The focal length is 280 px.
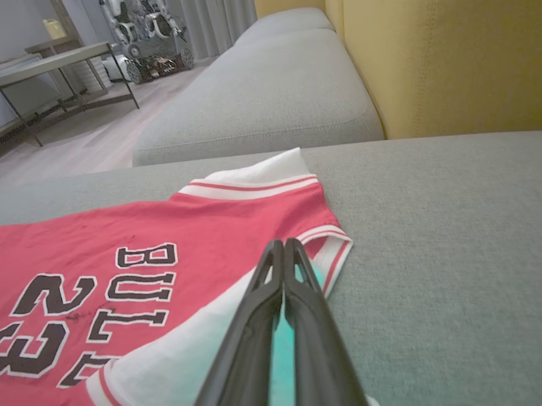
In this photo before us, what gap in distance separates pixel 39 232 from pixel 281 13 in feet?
8.079

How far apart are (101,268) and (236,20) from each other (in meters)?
3.732

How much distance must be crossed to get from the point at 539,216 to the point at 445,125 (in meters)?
0.296

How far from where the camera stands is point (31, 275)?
27.3 centimetres

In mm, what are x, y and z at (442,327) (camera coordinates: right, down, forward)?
(106, 77, 160)

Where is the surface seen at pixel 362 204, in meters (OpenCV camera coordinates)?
(0.087, 0.002, 0.260)

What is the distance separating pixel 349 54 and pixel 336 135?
2.172 ft

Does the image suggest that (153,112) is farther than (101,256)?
Yes

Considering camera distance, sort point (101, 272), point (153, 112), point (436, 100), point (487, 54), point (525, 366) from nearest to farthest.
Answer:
1. point (525, 366)
2. point (101, 272)
3. point (487, 54)
4. point (436, 100)
5. point (153, 112)

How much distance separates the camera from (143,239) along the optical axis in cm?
27.4

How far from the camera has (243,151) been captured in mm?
579

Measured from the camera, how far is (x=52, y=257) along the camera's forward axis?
0.289m

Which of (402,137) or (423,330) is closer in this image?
(423,330)

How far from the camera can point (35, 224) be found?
0.344 metres

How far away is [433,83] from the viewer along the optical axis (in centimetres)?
43.6

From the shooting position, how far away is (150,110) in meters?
2.137

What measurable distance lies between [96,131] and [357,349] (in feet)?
7.527

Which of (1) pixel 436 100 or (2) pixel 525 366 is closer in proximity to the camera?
(2) pixel 525 366

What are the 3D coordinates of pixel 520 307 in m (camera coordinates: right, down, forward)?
(0.157, 0.065, 0.160)

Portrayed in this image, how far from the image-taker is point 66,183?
466 mm

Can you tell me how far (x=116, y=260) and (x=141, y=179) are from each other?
0.177 m

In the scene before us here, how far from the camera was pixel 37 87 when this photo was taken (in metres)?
2.325

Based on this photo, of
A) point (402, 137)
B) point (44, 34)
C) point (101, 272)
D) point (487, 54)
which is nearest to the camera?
point (101, 272)
